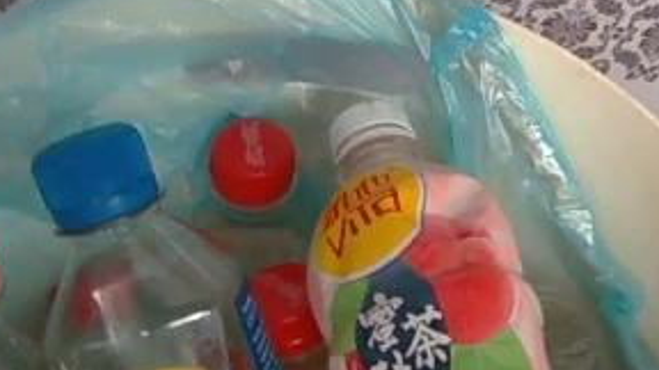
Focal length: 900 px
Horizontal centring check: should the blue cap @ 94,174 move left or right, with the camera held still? right
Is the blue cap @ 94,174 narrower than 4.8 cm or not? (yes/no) yes
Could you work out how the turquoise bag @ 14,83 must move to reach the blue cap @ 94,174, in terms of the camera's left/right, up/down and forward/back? right 2.0 cm, down 2.5 cm and forward 0.6 cm
